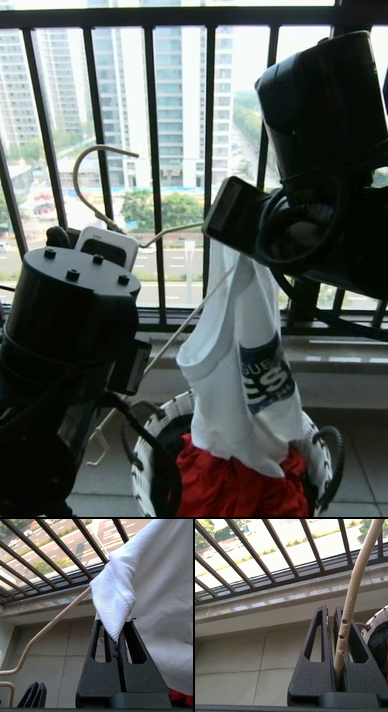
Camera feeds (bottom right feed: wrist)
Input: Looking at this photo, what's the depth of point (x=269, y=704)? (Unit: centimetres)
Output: 96.4
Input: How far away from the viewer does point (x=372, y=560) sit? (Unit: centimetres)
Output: 74.3
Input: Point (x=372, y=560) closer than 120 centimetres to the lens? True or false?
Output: true
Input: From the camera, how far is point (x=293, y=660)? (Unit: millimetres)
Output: 1032
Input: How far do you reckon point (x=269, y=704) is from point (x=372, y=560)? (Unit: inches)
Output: 35.6
